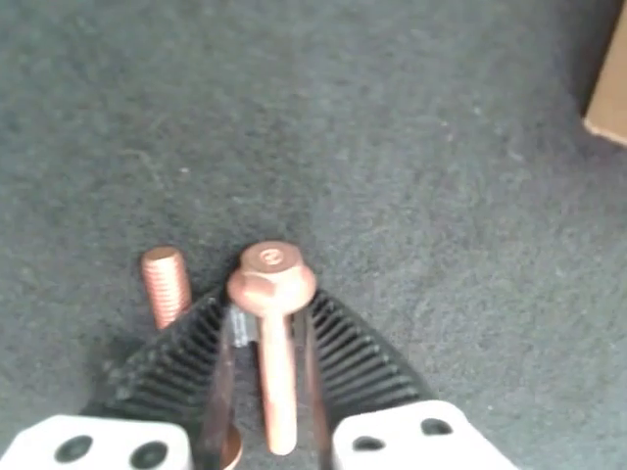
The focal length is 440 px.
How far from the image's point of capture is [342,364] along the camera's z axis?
95mm

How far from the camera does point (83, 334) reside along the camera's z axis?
5.45 inches

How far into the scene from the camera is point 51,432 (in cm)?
7.2

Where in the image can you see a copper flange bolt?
(275, 343)

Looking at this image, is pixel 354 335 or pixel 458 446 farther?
pixel 354 335

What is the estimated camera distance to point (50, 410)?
0.501 feet

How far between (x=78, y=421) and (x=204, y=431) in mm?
21

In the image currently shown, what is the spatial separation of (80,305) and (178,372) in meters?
0.06

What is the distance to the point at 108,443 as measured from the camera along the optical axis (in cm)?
7.1

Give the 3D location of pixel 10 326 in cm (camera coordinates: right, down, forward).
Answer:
(-9.3, 2.8, 13.5)

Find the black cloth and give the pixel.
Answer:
[441,147]

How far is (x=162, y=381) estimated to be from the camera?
0.289 feet

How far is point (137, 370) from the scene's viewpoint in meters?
0.09

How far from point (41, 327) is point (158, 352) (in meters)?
0.07

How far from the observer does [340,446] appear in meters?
0.07

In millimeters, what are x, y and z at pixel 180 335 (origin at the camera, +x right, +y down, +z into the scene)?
(-30, 23, 99)

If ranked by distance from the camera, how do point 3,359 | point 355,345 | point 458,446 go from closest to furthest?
point 458,446, point 355,345, point 3,359
